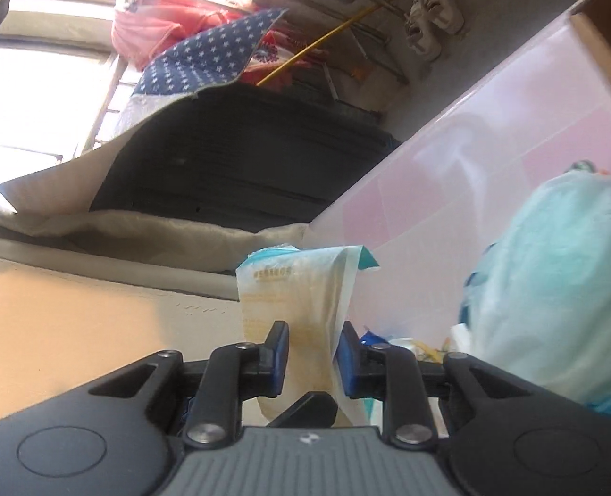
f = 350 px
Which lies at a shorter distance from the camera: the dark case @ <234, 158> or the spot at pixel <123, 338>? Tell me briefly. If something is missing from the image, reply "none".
The closer one is the spot at pixel <123, 338>.
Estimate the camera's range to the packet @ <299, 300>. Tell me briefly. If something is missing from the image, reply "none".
It's roughly 5.3in from the lens.
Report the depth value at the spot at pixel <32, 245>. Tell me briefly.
Close to 17.3in.
